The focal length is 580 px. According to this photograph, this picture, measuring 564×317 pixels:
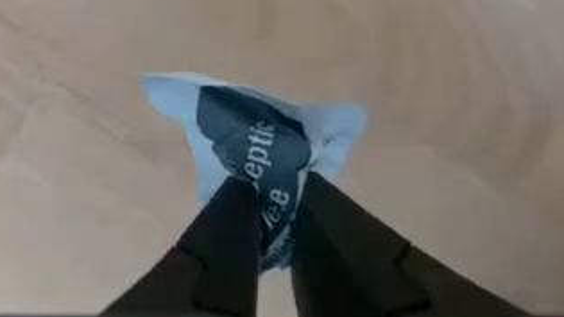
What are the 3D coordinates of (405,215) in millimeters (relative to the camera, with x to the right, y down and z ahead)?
(36, 16, 178)

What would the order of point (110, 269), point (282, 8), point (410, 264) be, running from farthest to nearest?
point (110, 269), point (282, 8), point (410, 264)

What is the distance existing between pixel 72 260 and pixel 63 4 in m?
0.083

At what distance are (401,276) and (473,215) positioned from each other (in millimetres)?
117

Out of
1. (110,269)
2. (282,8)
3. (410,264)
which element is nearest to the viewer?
(410,264)

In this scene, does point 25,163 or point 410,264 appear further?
point 25,163

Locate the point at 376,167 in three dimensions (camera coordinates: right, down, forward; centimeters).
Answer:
(2.6, 0.2, 17.1)

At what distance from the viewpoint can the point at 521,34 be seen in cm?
15.5

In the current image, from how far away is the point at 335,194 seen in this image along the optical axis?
0.097 meters

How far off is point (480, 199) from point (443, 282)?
0.375ft

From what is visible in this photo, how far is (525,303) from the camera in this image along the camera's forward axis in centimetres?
19.2

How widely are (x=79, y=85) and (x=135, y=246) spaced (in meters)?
0.055

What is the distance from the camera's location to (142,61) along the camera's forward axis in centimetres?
15.5

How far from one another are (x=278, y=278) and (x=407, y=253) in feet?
0.382

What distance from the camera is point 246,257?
7.2 cm

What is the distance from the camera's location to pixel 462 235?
181 millimetres

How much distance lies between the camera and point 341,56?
156mm

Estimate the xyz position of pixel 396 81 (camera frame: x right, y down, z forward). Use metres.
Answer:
(0.030, -0.021, 0.160)

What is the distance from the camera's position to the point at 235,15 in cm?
15.0

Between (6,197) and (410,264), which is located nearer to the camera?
(410,264)

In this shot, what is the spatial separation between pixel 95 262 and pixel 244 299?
0.134 m

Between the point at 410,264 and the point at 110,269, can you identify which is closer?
the point at 410,264

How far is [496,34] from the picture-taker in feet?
0.509
